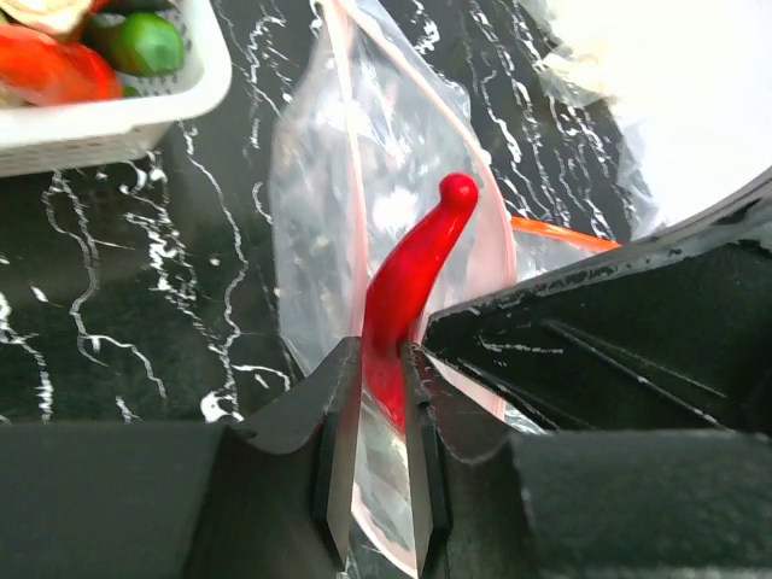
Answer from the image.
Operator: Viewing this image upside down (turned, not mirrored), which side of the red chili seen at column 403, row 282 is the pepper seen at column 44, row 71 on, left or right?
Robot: right
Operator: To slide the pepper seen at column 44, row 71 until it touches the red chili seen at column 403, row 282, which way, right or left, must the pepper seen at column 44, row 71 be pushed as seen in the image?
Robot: right
